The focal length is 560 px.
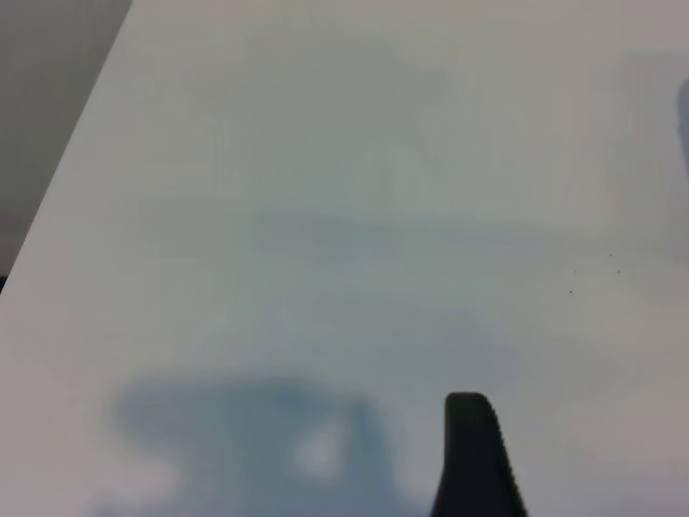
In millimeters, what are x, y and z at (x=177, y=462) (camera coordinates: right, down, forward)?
(-66, 83, 213)

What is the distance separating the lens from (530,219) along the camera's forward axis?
0.881 feet

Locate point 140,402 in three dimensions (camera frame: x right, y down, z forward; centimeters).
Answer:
(-8.5, 6.4, 22.5)

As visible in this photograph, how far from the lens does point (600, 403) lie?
223mm

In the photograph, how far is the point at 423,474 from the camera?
0.210 meters

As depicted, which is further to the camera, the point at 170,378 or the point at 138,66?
the point at 138,66

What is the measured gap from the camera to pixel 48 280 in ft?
0.834

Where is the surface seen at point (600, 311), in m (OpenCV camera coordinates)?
(0.108, 0.029, 0.243)

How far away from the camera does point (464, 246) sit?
261 millimetres

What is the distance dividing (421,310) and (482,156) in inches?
3.71

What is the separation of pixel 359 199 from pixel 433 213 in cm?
3.7

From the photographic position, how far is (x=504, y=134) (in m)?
0.296

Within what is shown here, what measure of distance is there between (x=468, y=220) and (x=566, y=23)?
0.526 feet

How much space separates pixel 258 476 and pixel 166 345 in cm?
6.8

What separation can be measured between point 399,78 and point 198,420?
0.211m

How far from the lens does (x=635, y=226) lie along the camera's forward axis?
266 mm

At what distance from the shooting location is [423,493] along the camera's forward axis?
0.677 feet

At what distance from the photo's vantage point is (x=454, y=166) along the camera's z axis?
28.5cm

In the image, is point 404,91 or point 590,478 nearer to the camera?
point 590,478

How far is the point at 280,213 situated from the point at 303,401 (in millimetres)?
92
